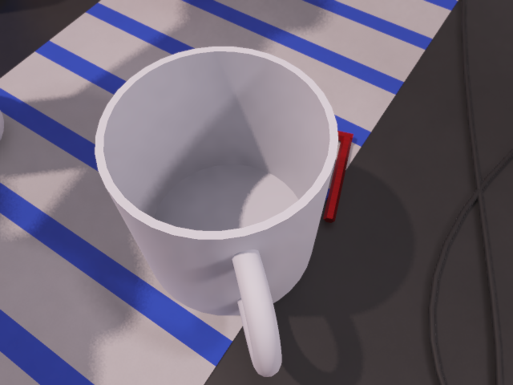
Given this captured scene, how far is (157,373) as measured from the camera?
205mm

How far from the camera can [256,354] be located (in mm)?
149

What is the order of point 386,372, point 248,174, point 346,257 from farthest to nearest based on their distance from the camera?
point 248,174 → point 346,257 → point 386,372

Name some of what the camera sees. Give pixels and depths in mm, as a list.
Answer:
- mug (222, 175): 255 mm

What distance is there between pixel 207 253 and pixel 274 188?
0.103m

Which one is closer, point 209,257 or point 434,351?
point 209,257

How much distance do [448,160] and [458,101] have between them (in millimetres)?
48

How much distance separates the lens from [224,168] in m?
0.257

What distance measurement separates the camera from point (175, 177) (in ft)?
0.810

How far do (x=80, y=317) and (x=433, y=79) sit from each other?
25.5 centimetres

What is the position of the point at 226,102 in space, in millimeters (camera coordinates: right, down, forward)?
(-14, -43, 214)

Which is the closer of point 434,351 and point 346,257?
point 434,351

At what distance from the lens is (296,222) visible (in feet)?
0.510

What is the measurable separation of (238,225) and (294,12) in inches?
7.13

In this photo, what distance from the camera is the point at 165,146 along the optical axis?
0.726 feet

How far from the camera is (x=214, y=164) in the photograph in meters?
0.256

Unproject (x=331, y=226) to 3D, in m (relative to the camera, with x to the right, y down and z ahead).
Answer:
(0.040, 0.018, 0.243)

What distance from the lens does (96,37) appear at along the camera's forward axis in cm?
31.9
